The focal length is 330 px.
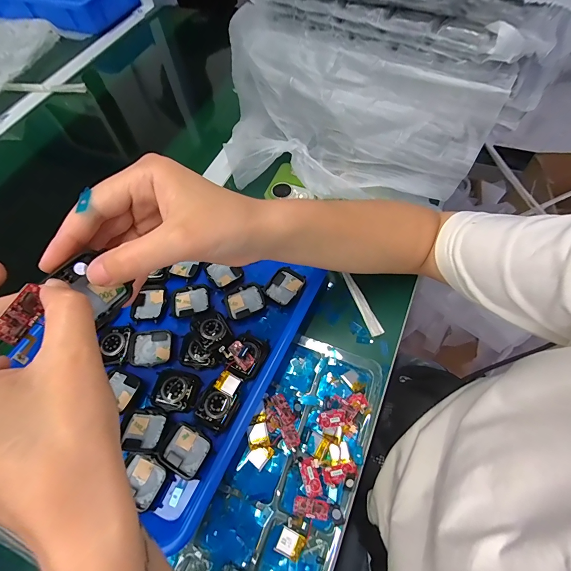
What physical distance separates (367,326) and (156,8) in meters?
0.84

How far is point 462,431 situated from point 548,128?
3.751ft

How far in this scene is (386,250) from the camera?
0.30 metres

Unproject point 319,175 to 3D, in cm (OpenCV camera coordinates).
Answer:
(4.1, -13.2, 39.5)

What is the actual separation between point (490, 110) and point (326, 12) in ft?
0.70

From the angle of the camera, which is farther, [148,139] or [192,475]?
[148,139]

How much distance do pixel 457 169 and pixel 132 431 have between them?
44.0 cm

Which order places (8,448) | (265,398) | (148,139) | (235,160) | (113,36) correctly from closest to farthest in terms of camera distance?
(8,448) → (265,398) → (235,160) → (113,36) → (148,139)

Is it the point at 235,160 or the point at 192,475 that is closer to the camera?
the point at 192,475

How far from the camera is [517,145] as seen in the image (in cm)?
107.5

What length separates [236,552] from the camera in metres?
0.27

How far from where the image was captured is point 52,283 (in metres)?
0.17

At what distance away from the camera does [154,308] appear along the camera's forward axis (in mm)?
354

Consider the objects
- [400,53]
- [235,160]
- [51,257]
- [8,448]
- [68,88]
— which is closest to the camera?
[8,448]

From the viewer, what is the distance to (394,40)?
1.160 feet

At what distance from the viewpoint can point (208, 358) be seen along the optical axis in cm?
32.6

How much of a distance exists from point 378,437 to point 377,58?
0.46 m

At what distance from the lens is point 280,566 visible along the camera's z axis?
266 mm

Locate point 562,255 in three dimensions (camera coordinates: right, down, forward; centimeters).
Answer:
(18.2, -2.0, 21.5)

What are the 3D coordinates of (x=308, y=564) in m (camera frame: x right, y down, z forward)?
(0.019, 0.226, 0.265)

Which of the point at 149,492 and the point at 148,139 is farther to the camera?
the point at 148,139

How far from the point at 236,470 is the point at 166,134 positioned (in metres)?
1.67

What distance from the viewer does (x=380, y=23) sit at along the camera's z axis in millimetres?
349
